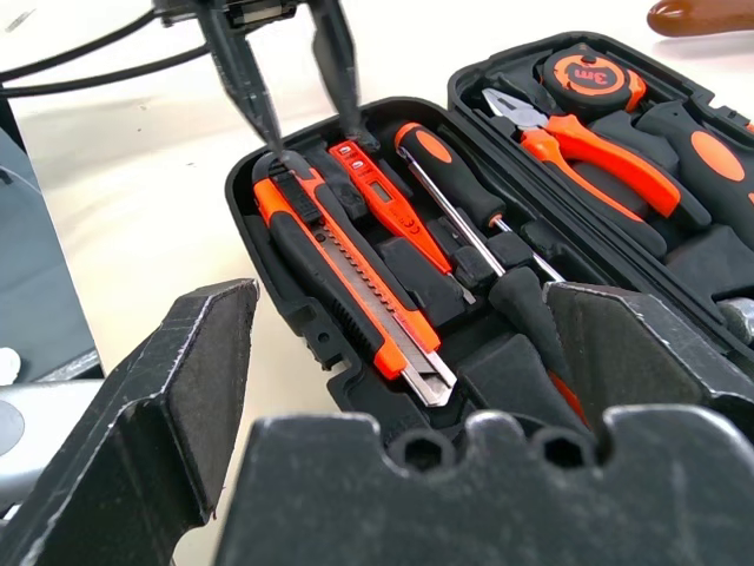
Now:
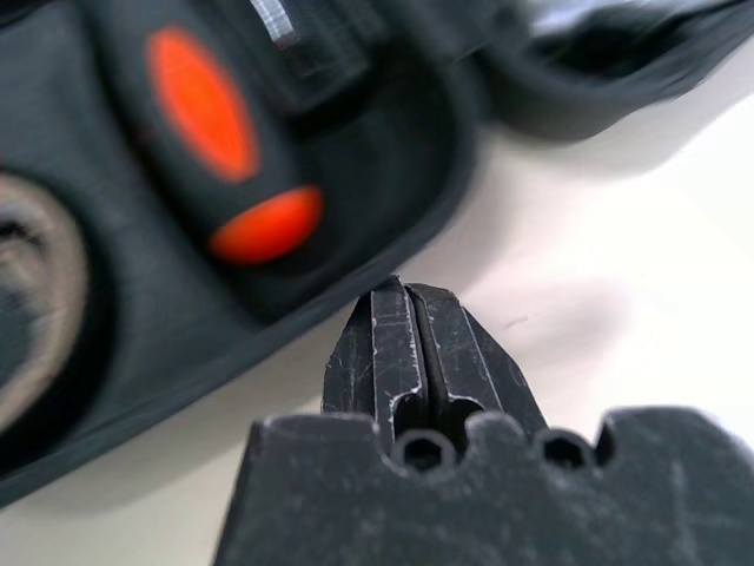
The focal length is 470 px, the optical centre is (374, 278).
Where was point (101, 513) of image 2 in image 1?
out of view
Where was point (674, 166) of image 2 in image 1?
out of view
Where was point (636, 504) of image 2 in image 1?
on the gripper
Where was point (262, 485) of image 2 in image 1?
on the gripper
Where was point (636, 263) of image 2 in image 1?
out of view
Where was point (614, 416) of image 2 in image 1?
on the gripper
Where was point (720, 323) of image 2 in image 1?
out of view
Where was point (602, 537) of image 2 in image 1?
on the gripper
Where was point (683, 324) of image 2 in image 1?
out of view
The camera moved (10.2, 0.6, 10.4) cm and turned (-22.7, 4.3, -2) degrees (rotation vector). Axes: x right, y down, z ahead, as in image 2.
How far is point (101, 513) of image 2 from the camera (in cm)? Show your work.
Match in image 1: out of view, so can't triangulate
Depth by eye ≈ 10.2 cm
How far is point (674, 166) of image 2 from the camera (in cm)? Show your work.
Match in image 1: out of view, so can't triangulate
Depth by eye ≈ 13.0 cm
